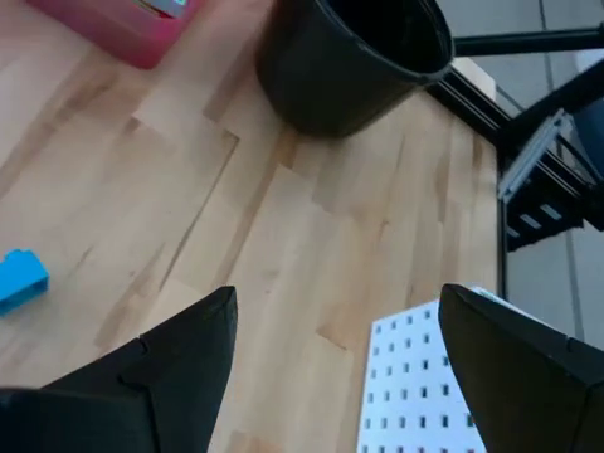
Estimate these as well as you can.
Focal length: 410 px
Relative to my fingers, the black round pot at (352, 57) is on my right.
Right now, the blue block is 209 mm from the gripper tips.
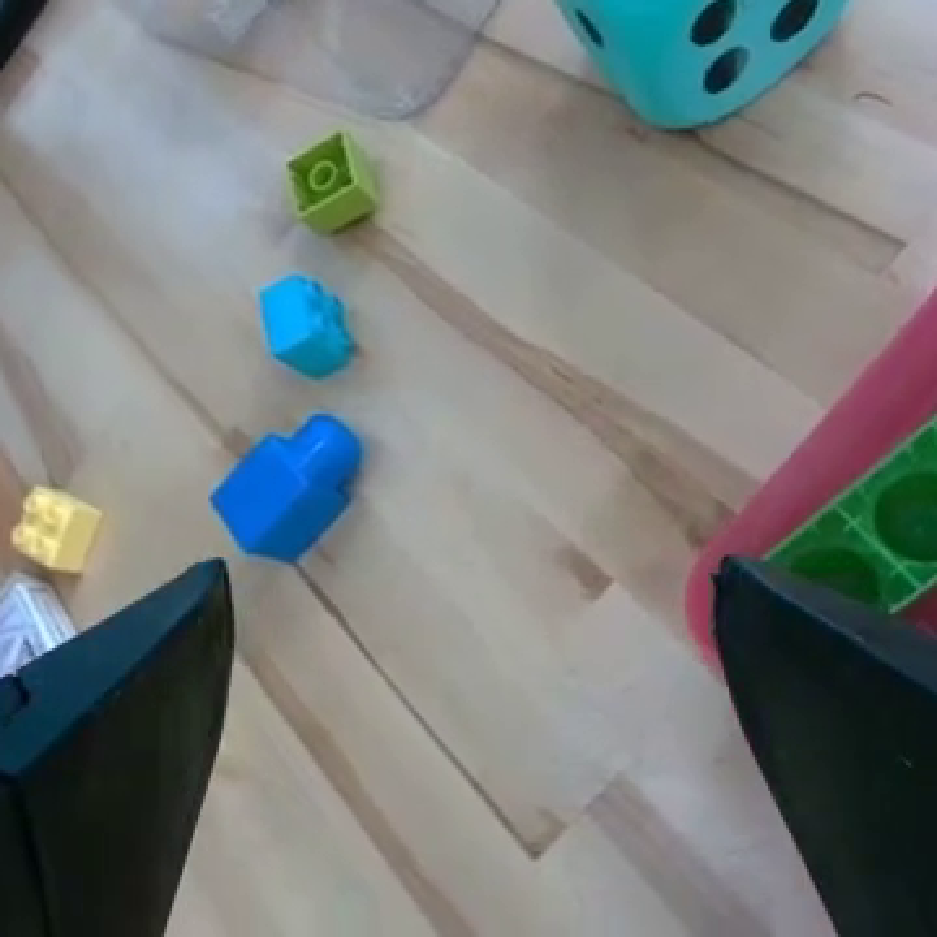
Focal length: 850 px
Relative to my fingers, the light blue block at (305, 324) is on my left.
Right now, the green-yellow block at (326, 180) is 306 mm from the gripper tips.
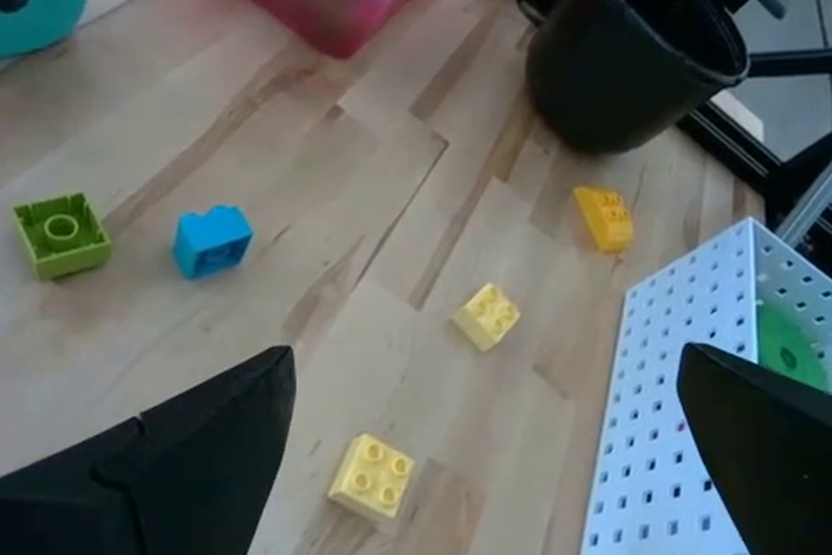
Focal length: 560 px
Relative to my fingers, the black pot at (635, 47) is on my right.
